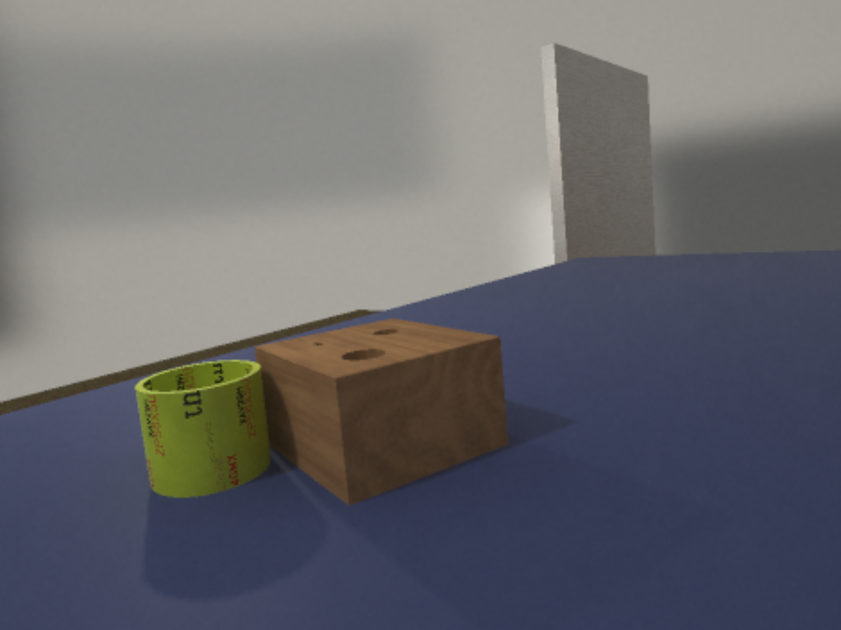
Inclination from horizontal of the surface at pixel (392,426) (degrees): 90
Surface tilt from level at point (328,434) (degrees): 90
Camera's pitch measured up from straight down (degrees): 80
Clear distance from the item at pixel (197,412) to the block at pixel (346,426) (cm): 0.6
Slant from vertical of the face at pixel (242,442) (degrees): 1
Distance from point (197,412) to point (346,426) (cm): 9.1
